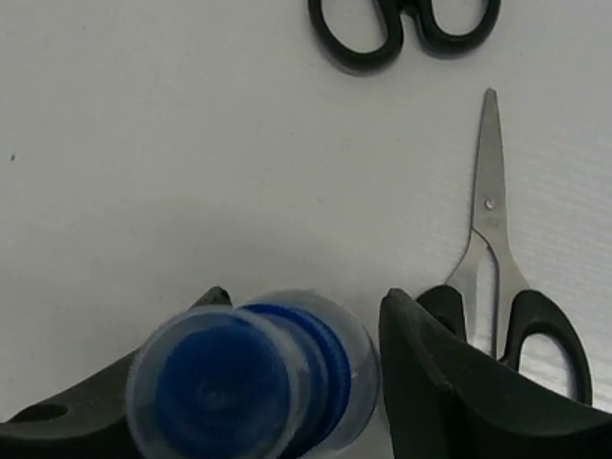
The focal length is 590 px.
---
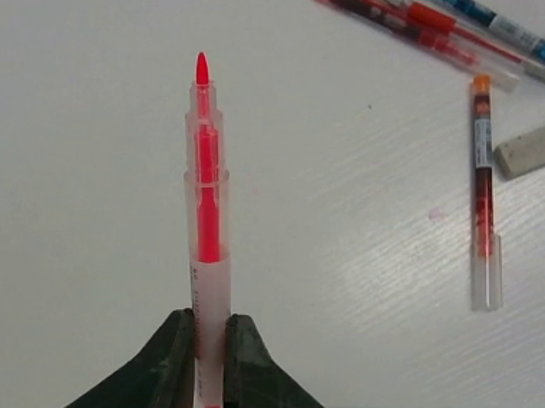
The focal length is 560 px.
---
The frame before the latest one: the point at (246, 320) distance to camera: 6.2 cm
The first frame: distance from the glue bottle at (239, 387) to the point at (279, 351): 0.5 cm
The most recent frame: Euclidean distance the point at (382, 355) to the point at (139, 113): 21.9 cm
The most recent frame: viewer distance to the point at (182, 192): 36.0 cm
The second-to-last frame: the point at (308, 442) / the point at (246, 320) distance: 2.8 cm
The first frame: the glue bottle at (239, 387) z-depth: 5.9 cm
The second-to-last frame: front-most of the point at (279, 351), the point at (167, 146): the point at (279, 351)
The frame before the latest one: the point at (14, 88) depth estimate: 21.4 cm
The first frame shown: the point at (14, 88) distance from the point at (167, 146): 6.5 cm
